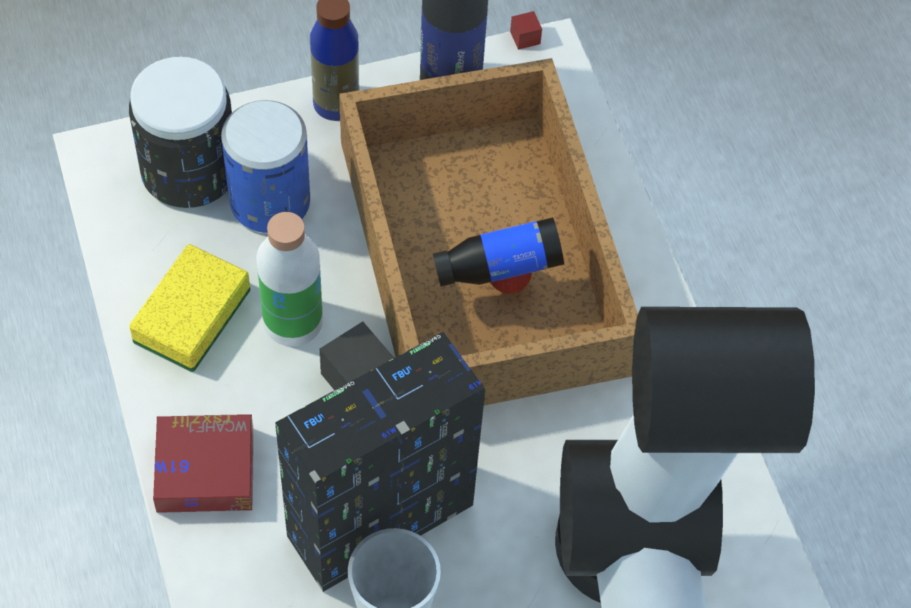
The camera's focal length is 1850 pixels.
which one closer to camera, the cube located at [351, 356] or the spot at [671, 447]? Use a full sentence.
Answer:
Comparing the cube located at [351, 356] with the spot at [671, 447], the nearer to the camera is the spot at [671, 447].
If I'm looking through this camera, how far away is the spot at [292, 338]? Use a full sentence.
Answer:
The range from the camera to the spot at [292, 338] is 1.61 m.
Which has more distance from the camera: the spot at [612, 83] or the sponge located at [190, 307]? Use a full sentence.
Answer:
Between the sponge located at [190, 307] and the spot at [612, 83], the greater distance from the camera belongs to the spot at [612, 83].
Please estimate how far the bottle located at [333, 57] lies from the sponge located at [190, 307]. Use a full sentence.
Answer:
The distance of the bottle located at [333, 57] from the sponge located at [190, 307] is about 0.26 m.
